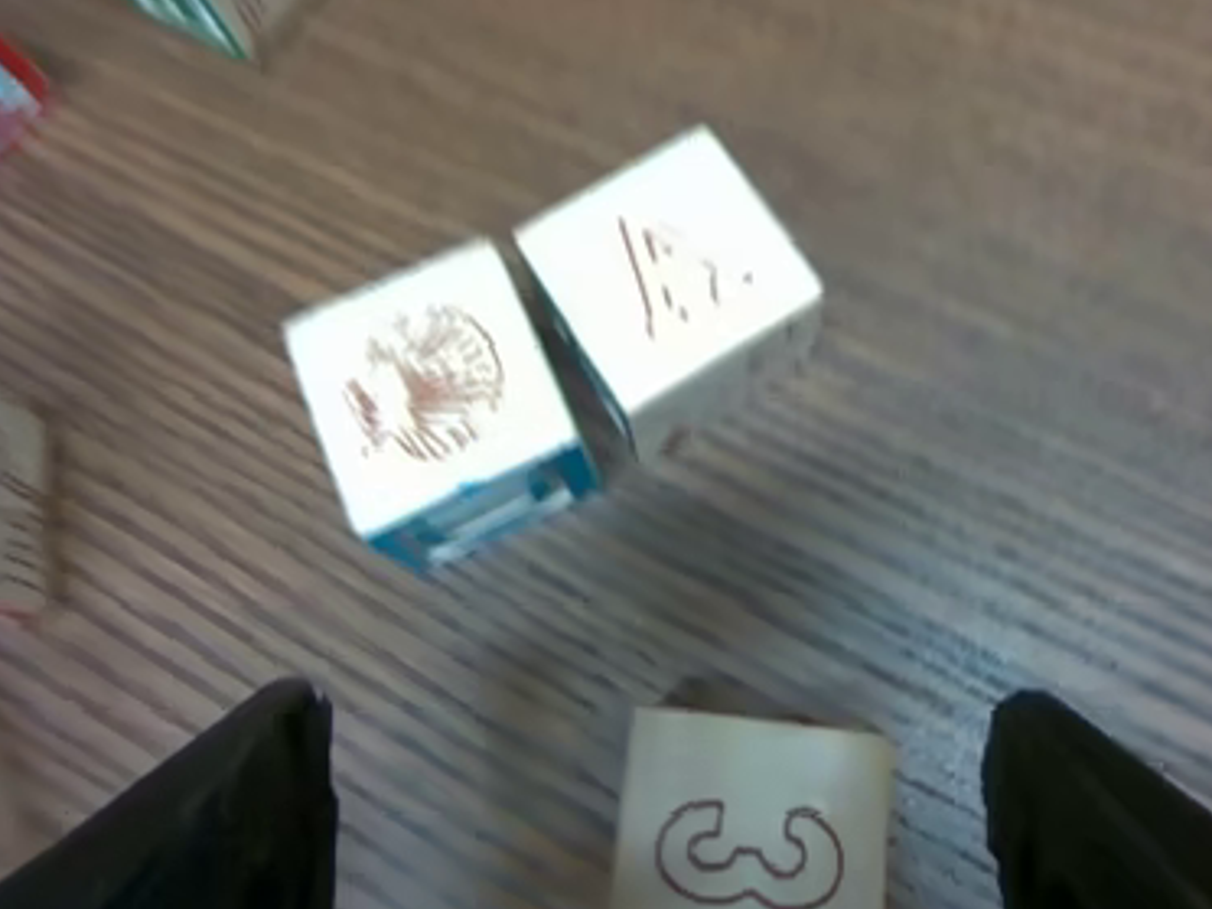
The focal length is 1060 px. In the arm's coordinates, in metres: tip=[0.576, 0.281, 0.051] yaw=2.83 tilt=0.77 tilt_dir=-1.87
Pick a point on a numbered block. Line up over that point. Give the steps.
Numbered block: at (676, 278)
Going straight down, the gripper lands at: (685, 740)
Gap right in the picture ~ -0.001 m
Gap up in the picture ~ 0.056 m
Picture right, in the arm's axes = (cos(yaw), sin(yaw)) = (cos(2.83), sin(2.83)) = (-0.952, 0.307)
Picture up, in the arm's axes = (-sin(yaw), cos(yaw)) = (-0.307, -0.952)
Move = gap right * picture right + gap up * picture up = -0.001 * (-0.952, 0.307) + 0.056 * (-0.307, -0.952) = (-0.016, -0.054) m
New position = tip + move = (0.576, 0.281) + (-0.016, -0.054) = (0.560, 0.227) m
Length of the move = sqrt((-0.016)**2 + (-0.054)**2) = 0.056 m
Lined up before the move (within 0.02 m)? 0.056 >= 0.02, so no
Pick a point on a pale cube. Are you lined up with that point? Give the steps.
Pale cube: at (754, 796)
Going straight down, the gripper lands at: (685, 740)
Gap right in the picture ~ 0.007 m
Gap up in the picture ~ -0.006 m
Picture right, in the arm's axes = (cos(yaw), sin(yaw)) = (cos(2.83), sin(2.83)) = (-0.952, 0.307)
Picture up, in the arm's axes = (-sin(yaw), cos(yaw)) = (-0.307, -0.952)
Move = gap right * picture right + gap up * picture up = 0.007 * (-0.952, 0.307) + (-0.006) * (-0.307, -0.952) = (-0.005, 0.008) m
New position = tip + move = (0.576, 0.281) + (-0.005, 0.008) = (0.571, 0.289) m
Length of the move = sqrt((-0.005)**2 + 0.008**2) = 0.009 m
Lined up (within 0.02 m)? 0.009 < 0.02, so yes
